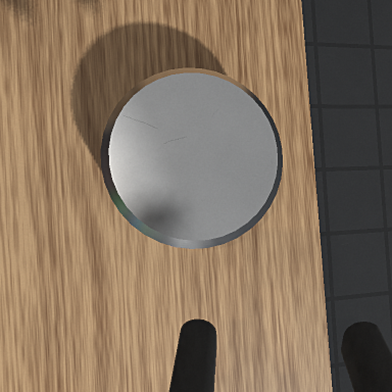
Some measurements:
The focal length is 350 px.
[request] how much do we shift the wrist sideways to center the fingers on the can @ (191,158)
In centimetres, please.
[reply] 2.9 centimetres left
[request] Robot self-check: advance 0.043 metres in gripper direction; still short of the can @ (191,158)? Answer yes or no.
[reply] Yes
